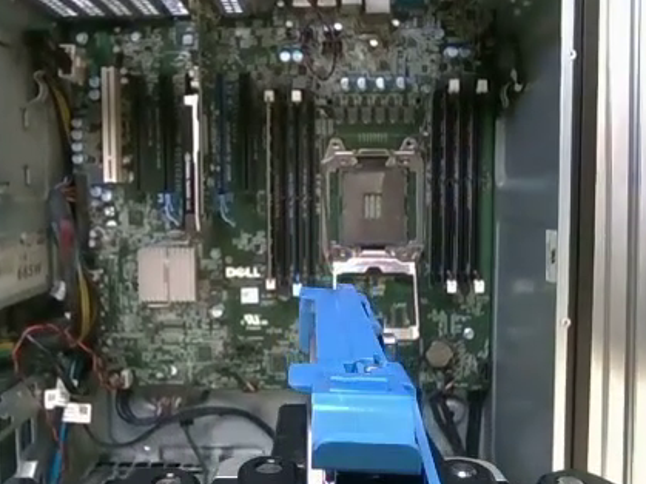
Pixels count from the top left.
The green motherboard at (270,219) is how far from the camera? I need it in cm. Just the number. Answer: 46.8
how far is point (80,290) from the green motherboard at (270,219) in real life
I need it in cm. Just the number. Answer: 14.7
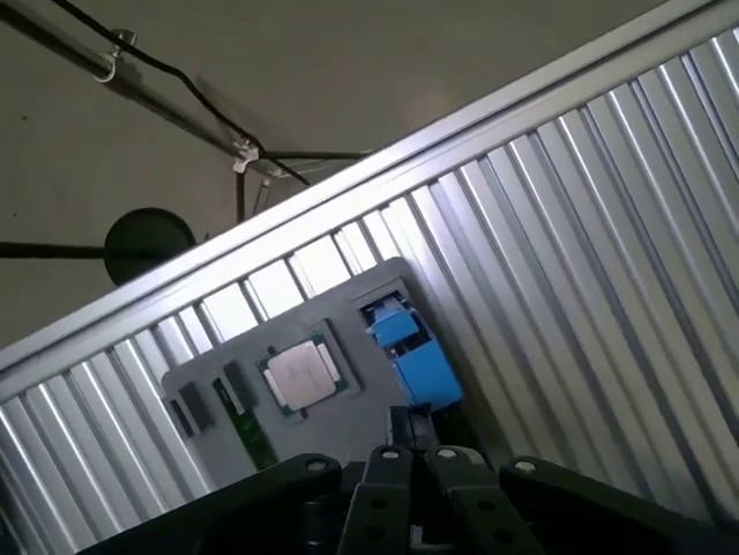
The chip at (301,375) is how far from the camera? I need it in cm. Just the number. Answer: 32.2
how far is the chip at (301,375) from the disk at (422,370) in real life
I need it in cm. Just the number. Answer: 15.6
